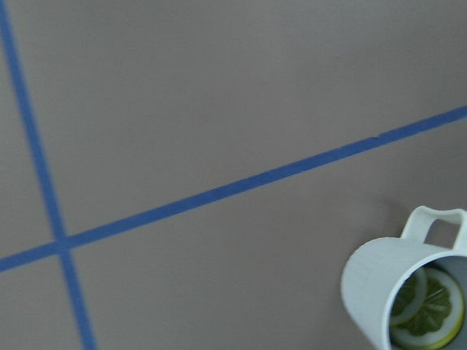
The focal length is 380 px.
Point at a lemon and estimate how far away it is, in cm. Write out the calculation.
Location: (410, 296)
Opposite edges: (397, 324), (423, 271)
Size in the image = sqrt((423 - 397)^2 + (324 - 271)^2) = 59 px
Real size: about 4.4 cm
Depth = focal length * real size / size in the image = 380 * 4.4 / 59 = 28.3 cm
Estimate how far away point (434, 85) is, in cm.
33.2
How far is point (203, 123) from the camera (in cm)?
31.5
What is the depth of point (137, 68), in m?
0.315
